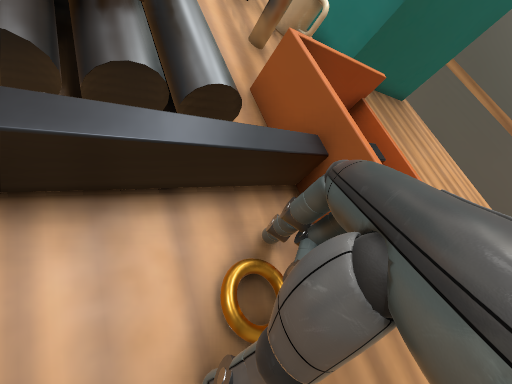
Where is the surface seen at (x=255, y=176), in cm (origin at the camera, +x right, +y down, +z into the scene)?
(0.0, -1.4, 24.7)

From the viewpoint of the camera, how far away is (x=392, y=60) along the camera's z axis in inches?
24.62

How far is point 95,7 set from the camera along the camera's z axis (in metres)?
0.197

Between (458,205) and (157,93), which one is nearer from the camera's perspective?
(458,205)

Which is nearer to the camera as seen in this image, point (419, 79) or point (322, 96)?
point (322, 96)

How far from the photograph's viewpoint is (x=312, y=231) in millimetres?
182

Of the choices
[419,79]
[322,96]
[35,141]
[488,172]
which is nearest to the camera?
[35,141]

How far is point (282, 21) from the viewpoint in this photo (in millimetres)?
527

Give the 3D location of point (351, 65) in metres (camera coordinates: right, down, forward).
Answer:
(0.135, -0.178, 0.379)

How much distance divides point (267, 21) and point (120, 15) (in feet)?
0.927

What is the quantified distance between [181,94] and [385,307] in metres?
0.211

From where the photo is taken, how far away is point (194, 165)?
0.196m

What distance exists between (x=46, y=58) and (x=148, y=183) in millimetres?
93

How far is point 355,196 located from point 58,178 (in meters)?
0.163

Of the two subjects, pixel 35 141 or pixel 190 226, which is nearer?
pixel 35 141

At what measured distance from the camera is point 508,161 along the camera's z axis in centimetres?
117.0

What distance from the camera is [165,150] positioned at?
17.0 centimetres

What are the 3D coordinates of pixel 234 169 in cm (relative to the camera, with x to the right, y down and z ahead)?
(-1.8, -1.9, 22.2)

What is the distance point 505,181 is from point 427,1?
1069mm

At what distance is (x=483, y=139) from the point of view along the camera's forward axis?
4.047ft

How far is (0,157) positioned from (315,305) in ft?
0.521

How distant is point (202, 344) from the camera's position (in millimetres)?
166

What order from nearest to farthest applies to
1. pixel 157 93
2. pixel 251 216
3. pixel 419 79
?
pixel 157 93
pixel 251 216
pixel 419 79
